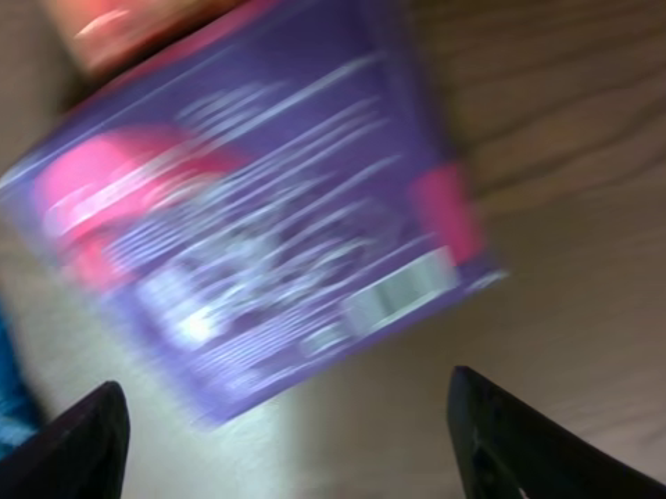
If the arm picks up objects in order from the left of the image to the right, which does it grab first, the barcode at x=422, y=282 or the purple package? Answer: The purple package
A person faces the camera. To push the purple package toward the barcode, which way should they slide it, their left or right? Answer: Left
